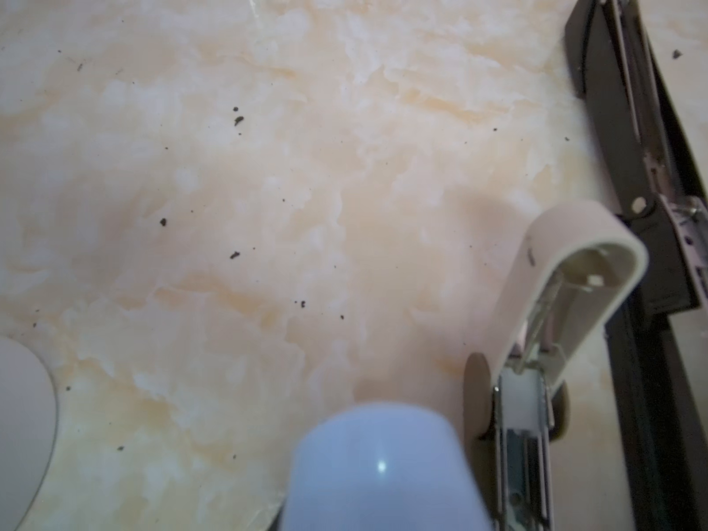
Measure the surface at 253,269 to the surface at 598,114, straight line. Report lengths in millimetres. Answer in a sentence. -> The estimated distance from the surface at 598,114 to the surface at 253,269 is 188 millimeters.
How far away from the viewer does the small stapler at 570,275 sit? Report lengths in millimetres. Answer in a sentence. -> From the lens, the small stapler at 570,275 is about 68 millimeters away.
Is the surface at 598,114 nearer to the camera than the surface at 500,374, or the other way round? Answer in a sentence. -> For the surface at 500,374 versus the surface at 598,114, closer to the camera is the surface at 500,374.
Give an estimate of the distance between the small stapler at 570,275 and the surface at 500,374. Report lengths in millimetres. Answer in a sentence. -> The actual distance between the small stapler at 570,275 and the surface at 500,374 is close to 43 millimeters.
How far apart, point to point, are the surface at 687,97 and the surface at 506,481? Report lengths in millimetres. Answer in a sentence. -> The surface at 687,97 and the surface at 506,481 sit about 221 millimeters from each other.
